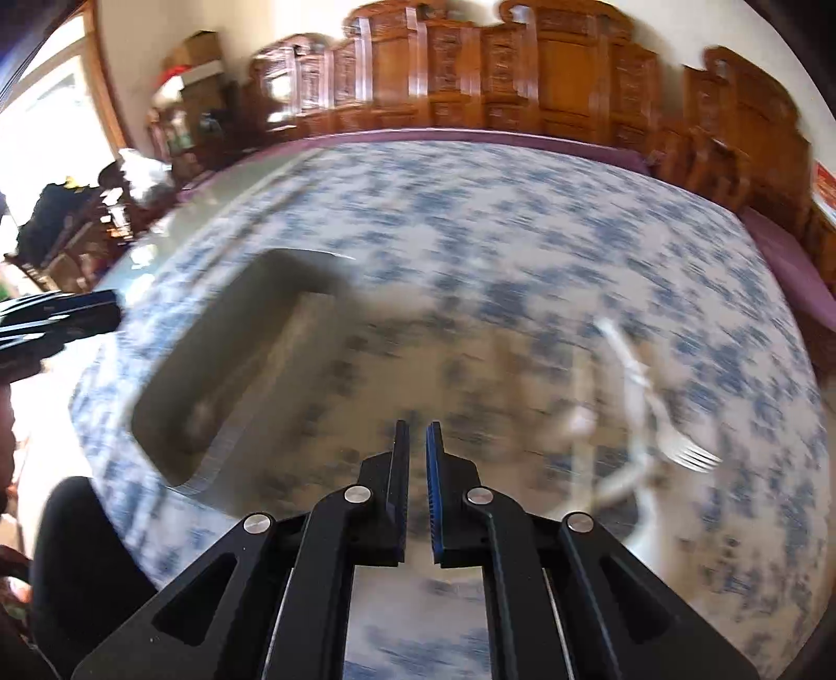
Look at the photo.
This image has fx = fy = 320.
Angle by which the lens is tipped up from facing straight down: 40°
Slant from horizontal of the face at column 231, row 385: 1°
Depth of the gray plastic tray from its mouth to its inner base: 5cm
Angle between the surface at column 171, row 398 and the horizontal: 86°
